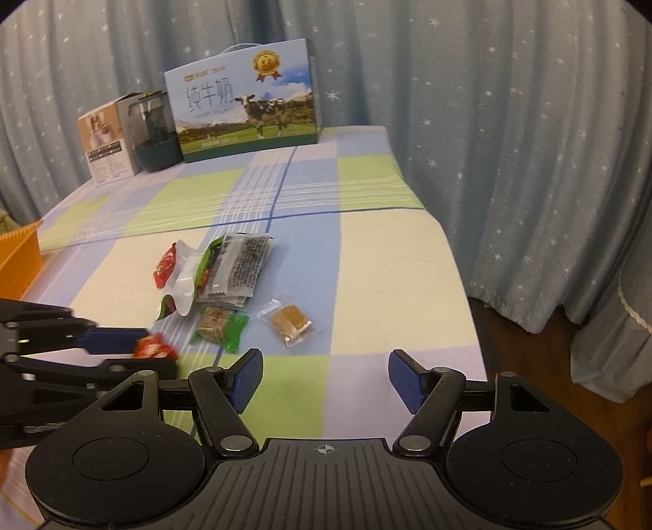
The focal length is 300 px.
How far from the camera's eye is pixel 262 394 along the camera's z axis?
0.174 metres

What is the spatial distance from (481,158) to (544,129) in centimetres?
23.5

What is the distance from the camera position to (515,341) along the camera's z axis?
1023mm

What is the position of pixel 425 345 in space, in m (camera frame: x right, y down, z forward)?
(0.065, 0.041, 0.188)

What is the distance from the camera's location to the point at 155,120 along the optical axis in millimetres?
483

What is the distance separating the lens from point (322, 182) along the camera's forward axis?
0.381m

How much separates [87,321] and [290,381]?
0.148 meters

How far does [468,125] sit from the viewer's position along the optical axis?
2.071ft

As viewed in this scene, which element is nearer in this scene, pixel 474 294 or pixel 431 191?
pixel 431 191

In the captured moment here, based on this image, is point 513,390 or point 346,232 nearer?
point 513,390

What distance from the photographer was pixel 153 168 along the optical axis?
0.538m

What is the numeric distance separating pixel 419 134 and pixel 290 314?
66.7cm

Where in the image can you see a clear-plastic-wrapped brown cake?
[290, 320]

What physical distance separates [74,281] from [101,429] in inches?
13.97

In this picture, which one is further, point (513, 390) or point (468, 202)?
point (468, 202)

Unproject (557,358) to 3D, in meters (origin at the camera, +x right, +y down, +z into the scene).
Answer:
(0.928, 0.305, 0.931)

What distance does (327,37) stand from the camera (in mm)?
535

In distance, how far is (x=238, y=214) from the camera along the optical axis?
0.342 meters
